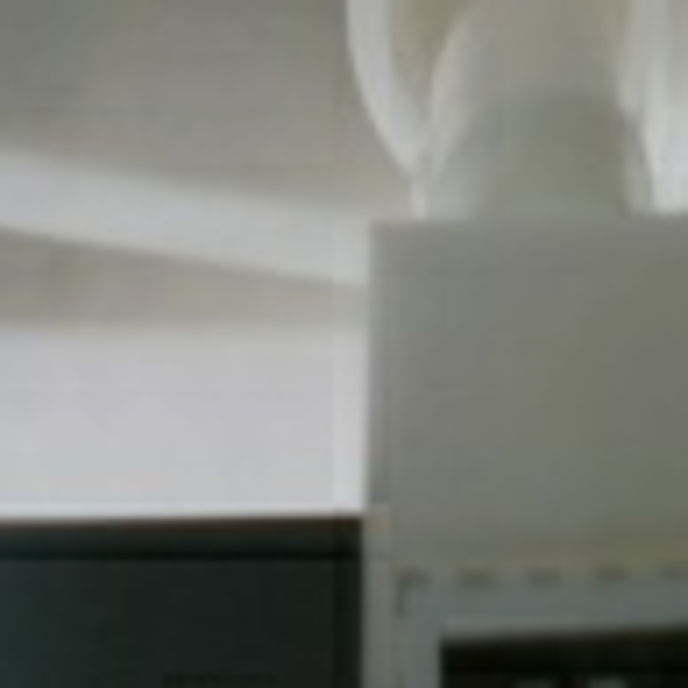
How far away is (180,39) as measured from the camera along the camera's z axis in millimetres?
139

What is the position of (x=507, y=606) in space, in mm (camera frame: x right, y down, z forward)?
(11, 10, 72)

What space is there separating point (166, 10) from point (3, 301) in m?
0.027

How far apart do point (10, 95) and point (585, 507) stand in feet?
0.261

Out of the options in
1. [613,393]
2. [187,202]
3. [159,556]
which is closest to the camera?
[613,393]

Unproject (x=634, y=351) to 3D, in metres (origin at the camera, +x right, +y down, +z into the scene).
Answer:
(0.021, 0.000, 0.078)

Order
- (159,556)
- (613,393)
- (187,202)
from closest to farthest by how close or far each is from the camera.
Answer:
1. (613,393)
2. (187,202)
3. (159,556)

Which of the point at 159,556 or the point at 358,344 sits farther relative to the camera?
the point at 159,556

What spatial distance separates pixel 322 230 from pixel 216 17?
22 mm

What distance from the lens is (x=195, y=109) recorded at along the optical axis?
134mm

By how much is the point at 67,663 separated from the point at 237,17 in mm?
101

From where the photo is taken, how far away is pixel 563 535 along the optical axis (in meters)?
0.074

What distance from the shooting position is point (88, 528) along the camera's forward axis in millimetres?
201

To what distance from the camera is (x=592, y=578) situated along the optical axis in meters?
0.072

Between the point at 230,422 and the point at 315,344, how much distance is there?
0.013 m

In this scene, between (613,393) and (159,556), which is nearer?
(613,393)

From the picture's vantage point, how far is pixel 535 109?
9.1cm

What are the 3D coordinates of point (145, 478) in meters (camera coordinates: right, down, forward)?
(-0.025, 0.009, 0.148)

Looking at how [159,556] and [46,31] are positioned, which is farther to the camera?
[159,556]

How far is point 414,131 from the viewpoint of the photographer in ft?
0.404

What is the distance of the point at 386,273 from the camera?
83mm

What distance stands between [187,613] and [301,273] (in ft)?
0.283

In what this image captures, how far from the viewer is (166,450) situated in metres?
0.146
